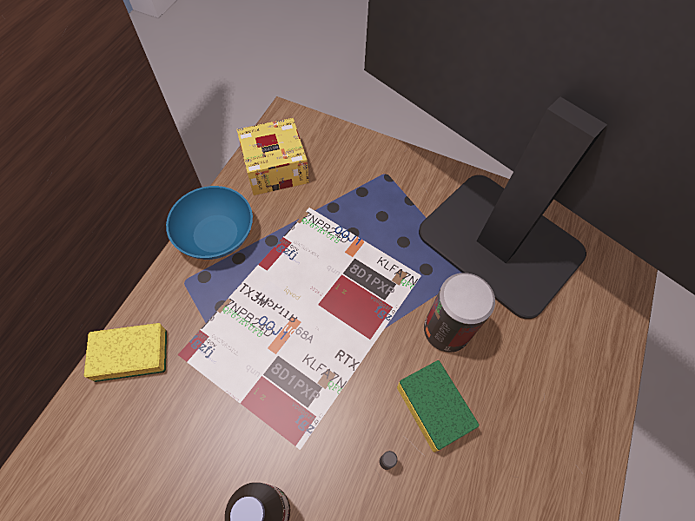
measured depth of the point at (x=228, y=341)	640 mm.
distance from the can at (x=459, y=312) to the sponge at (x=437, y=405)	126 mm.
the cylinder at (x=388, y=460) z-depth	536 mm.
